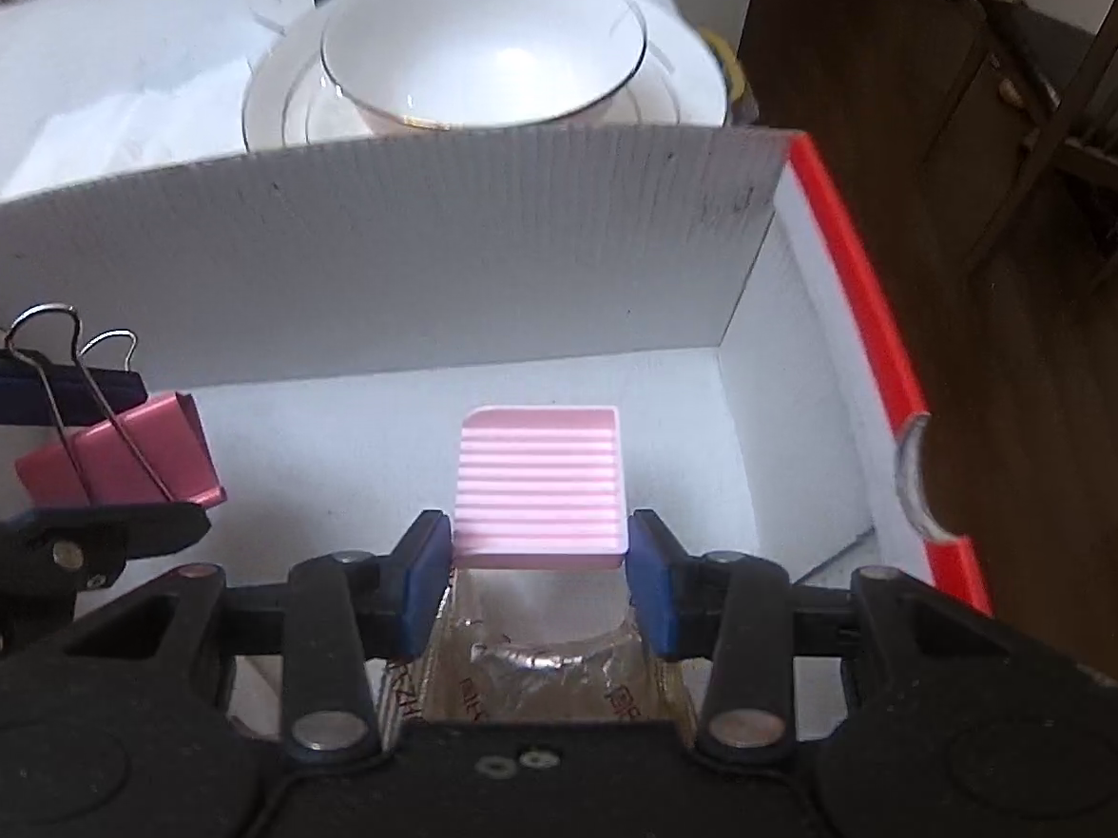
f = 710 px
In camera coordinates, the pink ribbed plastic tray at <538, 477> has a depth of 16.0 centimetres.
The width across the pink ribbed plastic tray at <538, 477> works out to 3.8 centimetres.
